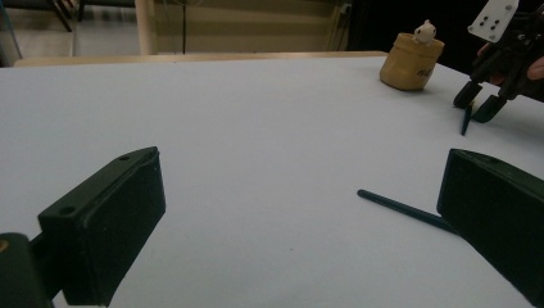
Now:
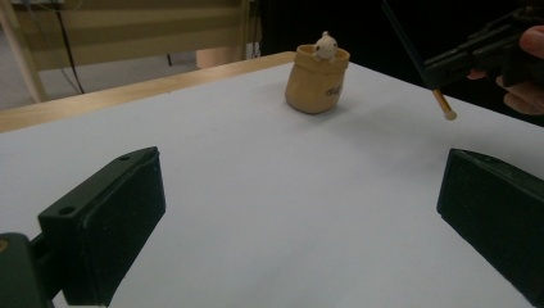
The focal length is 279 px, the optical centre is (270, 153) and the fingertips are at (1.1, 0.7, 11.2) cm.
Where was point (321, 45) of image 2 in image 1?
[422, 30]
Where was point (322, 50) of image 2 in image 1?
[422, 34]
